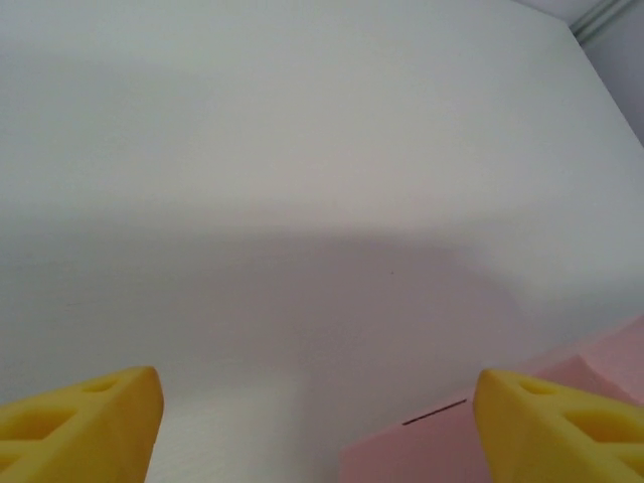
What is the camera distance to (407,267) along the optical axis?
28.0 cm

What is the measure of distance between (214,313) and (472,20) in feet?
1.719

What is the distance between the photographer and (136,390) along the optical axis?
3.21 inches

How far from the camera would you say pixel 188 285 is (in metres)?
0.201

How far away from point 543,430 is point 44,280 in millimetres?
190

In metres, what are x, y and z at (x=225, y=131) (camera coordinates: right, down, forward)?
(-0.059, -0.070, 0.251)

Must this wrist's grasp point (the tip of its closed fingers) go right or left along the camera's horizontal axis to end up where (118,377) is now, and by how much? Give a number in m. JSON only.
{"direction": "left", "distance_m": 0.044}

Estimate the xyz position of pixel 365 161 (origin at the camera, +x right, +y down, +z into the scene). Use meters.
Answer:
(0.036, -0.061, 0.304)

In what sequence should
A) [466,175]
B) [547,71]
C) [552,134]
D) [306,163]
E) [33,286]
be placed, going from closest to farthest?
1. [33,286]
2. [306,163]
3. [466,175]
4. [552,134]
5. [547,71]

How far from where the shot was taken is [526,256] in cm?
35.8

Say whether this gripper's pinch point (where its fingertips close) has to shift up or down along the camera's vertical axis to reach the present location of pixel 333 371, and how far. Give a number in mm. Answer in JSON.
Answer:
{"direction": "down", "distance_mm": 38}

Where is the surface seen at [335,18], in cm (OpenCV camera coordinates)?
(1.6, -20.7, 36.4)

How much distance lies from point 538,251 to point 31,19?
420mm

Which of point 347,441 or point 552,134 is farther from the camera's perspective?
point 552,134

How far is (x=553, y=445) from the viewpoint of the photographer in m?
0.065

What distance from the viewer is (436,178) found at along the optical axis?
1.109ft

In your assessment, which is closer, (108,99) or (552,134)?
(108,99)

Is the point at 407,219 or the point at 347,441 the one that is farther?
the point at 407,219

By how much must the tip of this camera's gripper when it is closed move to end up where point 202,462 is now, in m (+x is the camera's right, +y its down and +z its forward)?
(-0.053, 0.063, 0.079)

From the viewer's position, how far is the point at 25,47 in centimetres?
20.9

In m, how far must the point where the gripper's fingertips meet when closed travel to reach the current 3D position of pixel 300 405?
0.121

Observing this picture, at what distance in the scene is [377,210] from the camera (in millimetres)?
288

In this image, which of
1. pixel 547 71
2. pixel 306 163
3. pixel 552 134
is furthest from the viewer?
pixel 547 71

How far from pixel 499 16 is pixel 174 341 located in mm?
630

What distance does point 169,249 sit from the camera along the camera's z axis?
0.203m

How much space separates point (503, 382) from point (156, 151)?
0.681ft

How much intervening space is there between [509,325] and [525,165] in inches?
8.01
